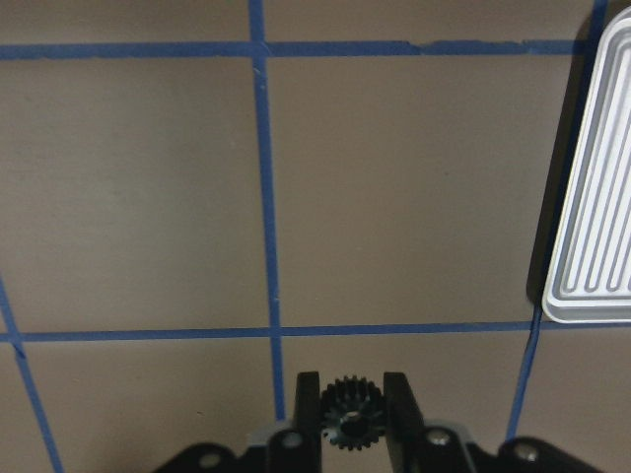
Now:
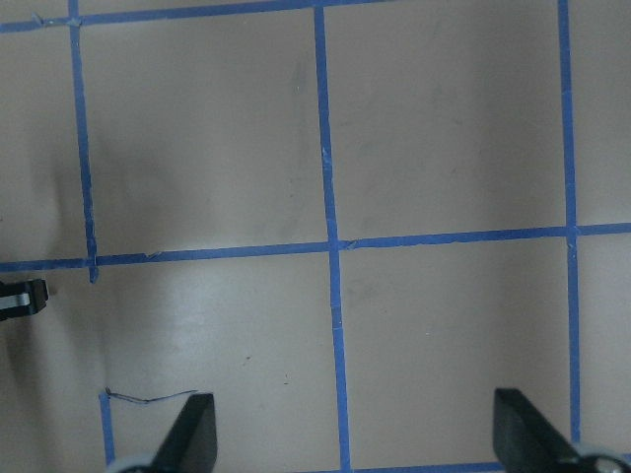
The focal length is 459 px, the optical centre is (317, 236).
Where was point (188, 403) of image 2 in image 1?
on the gripper
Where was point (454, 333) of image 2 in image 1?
[116, 184]
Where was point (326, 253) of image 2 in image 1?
out of view
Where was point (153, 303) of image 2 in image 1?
out of view
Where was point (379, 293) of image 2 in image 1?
[7, 128]
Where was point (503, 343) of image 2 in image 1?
[180, 199]
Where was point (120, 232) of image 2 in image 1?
out of view
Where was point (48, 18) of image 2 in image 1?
out of view
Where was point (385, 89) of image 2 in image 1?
out of view
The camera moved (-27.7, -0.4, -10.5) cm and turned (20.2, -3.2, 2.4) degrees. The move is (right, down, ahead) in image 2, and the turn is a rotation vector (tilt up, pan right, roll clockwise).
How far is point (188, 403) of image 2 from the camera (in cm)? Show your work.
Same point in image 1: it moves with the camera, so can't triangulate
Estimated depth ≈ 13.8 cm
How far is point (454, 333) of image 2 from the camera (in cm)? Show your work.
Same point in image 1: (116, 184)
Lens distortion: small
Corrected for the turn = (116, 184) rotated by (-20.2, 3.2, -2.4) degrees = (143, 356)
Disparity in x = 143 - 454 = -311 px
Pixels from centre = 143 - 317 = -174 px
Depth = (focal length · move right - pixels from centre · move ahead) / disparity = (459 · (-27.7) - (-174) · (-10.5)) / (-311) = (-12714.3 - 1827) / (-311) = -14541.3 / (-311) = 46.8 cm
